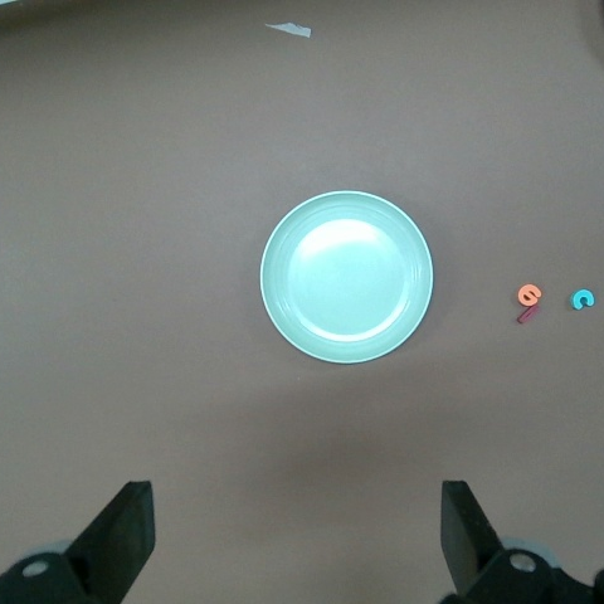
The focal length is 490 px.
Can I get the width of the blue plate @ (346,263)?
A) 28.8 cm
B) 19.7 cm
B

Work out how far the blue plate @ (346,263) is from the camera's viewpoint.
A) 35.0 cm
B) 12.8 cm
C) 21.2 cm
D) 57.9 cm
D

